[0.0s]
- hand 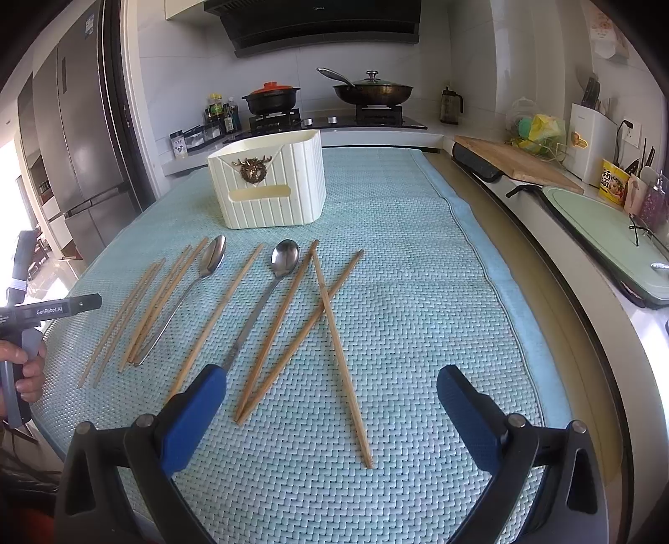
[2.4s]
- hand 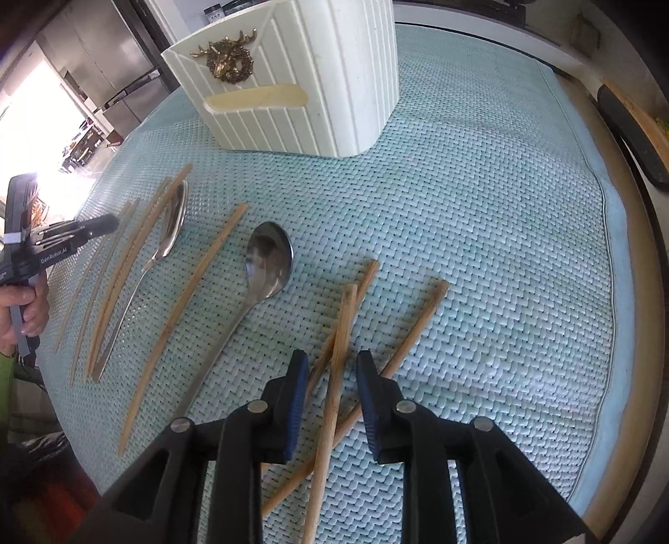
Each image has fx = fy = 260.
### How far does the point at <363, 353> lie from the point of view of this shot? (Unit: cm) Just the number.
11.3

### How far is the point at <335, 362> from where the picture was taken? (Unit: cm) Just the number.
12.4

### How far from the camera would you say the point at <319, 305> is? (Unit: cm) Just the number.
14.1

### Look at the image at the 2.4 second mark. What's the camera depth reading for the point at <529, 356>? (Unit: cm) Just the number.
10.7

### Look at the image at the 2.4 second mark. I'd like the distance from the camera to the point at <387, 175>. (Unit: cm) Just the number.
16.2

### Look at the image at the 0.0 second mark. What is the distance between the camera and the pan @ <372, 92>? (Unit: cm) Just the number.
71.6

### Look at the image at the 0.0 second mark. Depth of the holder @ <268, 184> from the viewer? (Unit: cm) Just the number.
32.7

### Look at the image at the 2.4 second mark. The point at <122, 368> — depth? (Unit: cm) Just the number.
15.1

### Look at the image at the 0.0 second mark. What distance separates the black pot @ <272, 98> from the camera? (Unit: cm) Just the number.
79.9

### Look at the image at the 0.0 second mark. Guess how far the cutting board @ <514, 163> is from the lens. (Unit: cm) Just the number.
36.1

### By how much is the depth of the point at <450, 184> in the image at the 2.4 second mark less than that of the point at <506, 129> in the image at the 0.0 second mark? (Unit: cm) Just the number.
46.9

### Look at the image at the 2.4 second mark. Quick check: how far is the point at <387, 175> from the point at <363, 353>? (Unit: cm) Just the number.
12.0

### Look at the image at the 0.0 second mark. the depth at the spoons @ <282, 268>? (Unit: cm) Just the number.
28.5

